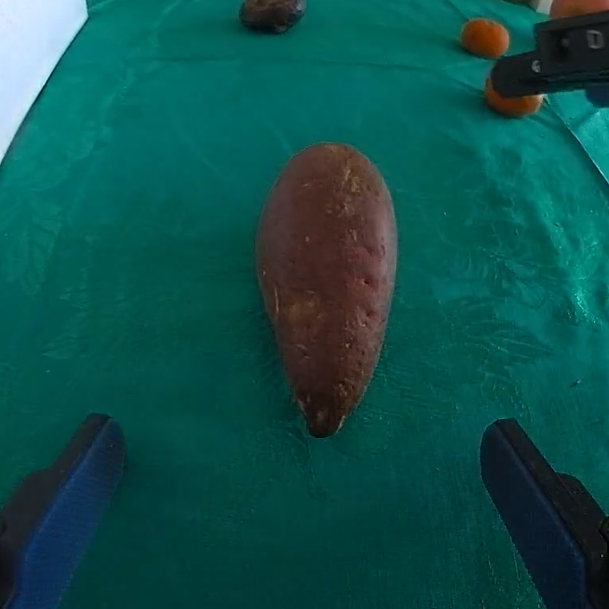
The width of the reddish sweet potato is 3.3 cm.
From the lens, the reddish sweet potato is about 11.4 cm away.
